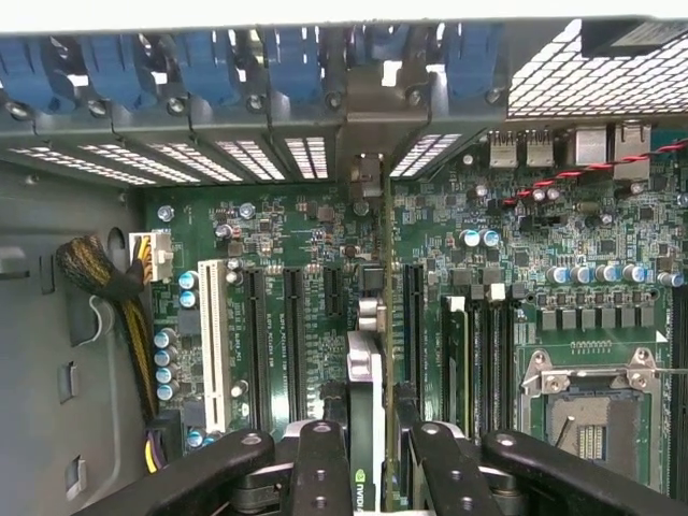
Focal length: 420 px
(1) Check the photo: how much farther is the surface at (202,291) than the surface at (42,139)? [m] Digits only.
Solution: 0.093
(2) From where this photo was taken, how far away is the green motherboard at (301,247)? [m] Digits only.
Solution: 0.219
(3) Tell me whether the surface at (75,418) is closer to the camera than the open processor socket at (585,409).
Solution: yes
